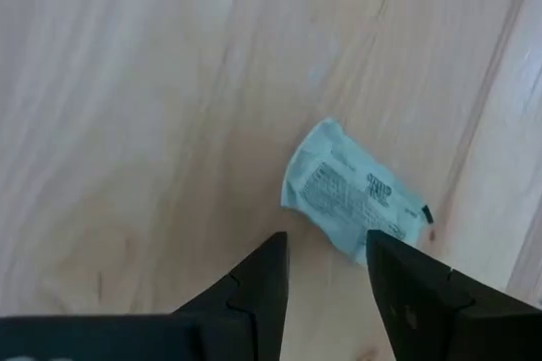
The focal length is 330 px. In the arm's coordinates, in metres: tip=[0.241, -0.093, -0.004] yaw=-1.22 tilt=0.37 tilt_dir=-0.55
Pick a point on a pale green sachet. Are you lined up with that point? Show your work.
Pale green sachet: at (355, 204)
Where the gripper would land: (318, 235)
Offset right in the image ≈ 0.015 m
Offset up in the image ≈ 0.011 m
Image right, in the arm's axes = (cos(yaw), sin(yaw)) = (cos(-1.22), sin(-1.22)) = (0.344, -0.939)
Image up, in the arm's axes = (-sin(yaw), cos(yaw)) = (0.939, 0.344)
Move = offset right * image right + offset up * image up = 0.015 * (0.344, -0.939) + 0.011 * (0.939, 0.344) = (0.015, -0.010) m
Target = tip + move = (0.241, -0.093) + (0.015, -0.010) = (0.256, -0.103) m
Length of the move = sqrt(0.015^2 + (-0.010)^2) = 0.018 m
Lined up (within 0.02 m)? 0.018 < 0.02, so yes
